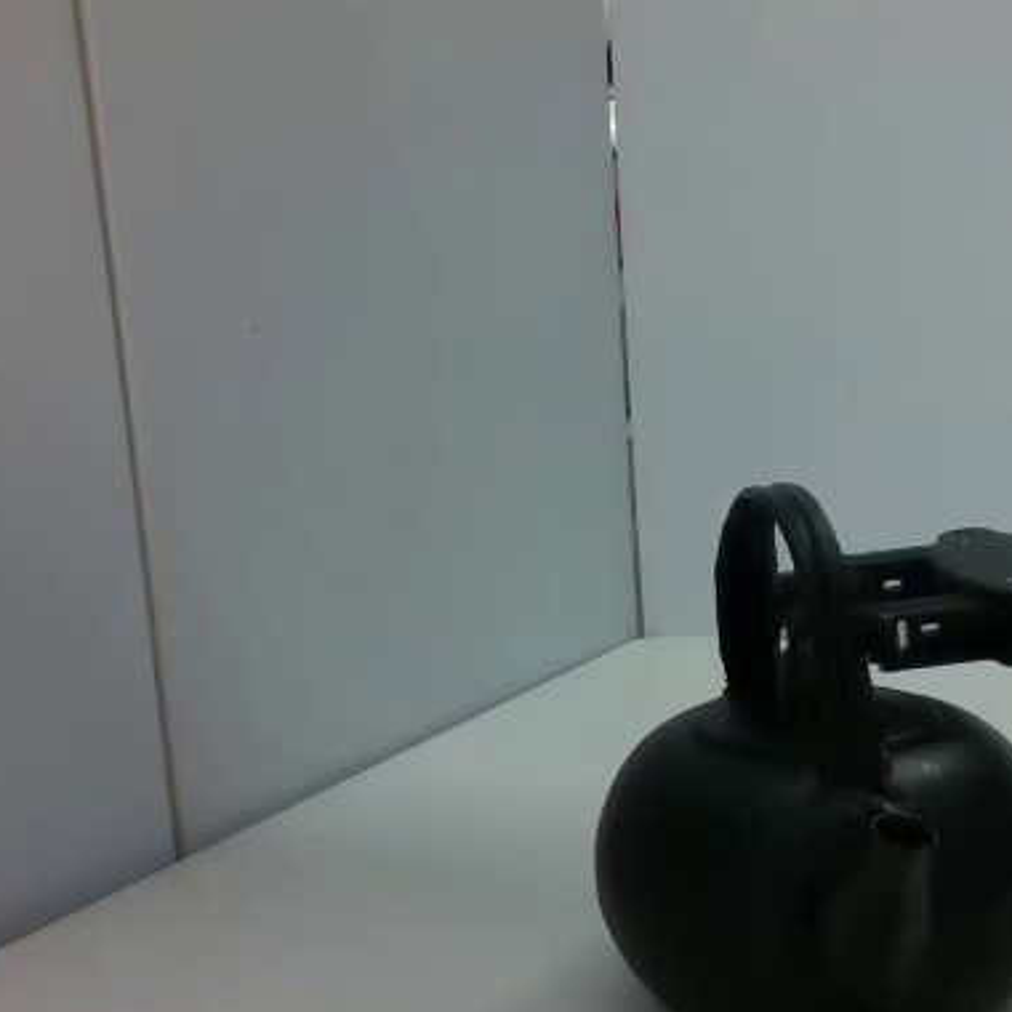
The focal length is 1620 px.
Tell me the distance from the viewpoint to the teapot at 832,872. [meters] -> 0.423 meters
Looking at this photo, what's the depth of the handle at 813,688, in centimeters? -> 44.0 centimeters
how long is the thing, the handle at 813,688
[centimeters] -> 7.4 centimeters
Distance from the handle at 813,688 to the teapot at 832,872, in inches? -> 2.0 inches
